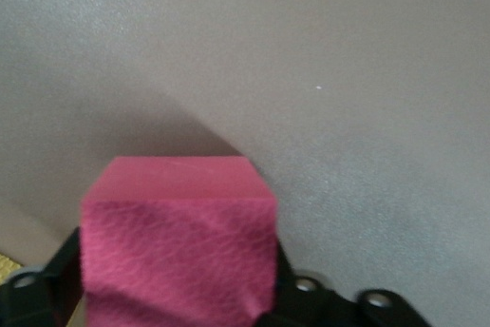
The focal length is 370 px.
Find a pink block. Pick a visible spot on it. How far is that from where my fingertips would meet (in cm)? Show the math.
Where the fingertips would meet: pixel (175, 255), depth ≈ 16.4 cm
Pink block: pixel (178, 235), depth ≈ 10.6 cm
Ahead = object depth - fingertip depth = 10.6 - 16.4 = -5.8 cm
Right of the fingertips ≈ 0.4 cm
Down from the fingertips ≈ -2.8 cm
Distance = √(ahead² + right² + down²) = √((-5.8)² + 0.4² + (-2.8)²) = 6.5 cm
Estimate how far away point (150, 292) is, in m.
0.108
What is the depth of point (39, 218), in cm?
17.2
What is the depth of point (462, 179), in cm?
17.6
